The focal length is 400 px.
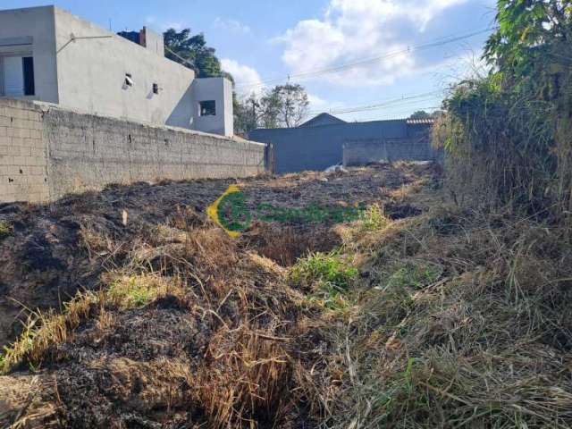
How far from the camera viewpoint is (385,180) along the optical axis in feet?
40.4

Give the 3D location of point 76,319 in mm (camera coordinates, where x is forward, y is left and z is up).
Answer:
(2744, 1430, -717)

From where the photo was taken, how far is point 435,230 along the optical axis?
4191 mm

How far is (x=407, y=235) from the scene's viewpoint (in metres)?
4.27

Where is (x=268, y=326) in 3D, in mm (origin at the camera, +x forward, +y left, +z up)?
(2766, 120, -771)

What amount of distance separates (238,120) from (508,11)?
34.7 m

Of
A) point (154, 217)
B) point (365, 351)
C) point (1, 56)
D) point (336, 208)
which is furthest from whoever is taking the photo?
point (1, 56)

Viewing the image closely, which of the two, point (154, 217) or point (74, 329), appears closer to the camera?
point (74, 329)

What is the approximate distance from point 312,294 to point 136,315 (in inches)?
54.0

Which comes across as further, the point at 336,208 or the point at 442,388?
the point at 336,208

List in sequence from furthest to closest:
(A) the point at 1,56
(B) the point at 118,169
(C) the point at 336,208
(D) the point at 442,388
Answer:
(A) the point at 1,56 > (B) the point at 118,169 > (C) the point at 336,208 > (D) the point at 442,388

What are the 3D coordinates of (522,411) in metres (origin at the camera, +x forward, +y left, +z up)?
(1.61, -0.95, -0.79)

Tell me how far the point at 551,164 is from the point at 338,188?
7.46 metres

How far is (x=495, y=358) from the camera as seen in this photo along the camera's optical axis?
200cm

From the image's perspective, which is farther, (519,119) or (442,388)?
(519,119)

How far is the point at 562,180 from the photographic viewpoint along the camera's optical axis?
10.00ft

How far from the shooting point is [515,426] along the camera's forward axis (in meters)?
1.58

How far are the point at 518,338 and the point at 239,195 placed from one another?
7.98 metres

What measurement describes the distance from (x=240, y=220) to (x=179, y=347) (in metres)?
4.18

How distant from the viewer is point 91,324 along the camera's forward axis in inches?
101

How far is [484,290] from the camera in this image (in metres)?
2.65

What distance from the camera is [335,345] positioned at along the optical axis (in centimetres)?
249

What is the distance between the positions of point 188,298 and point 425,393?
5.72 feet
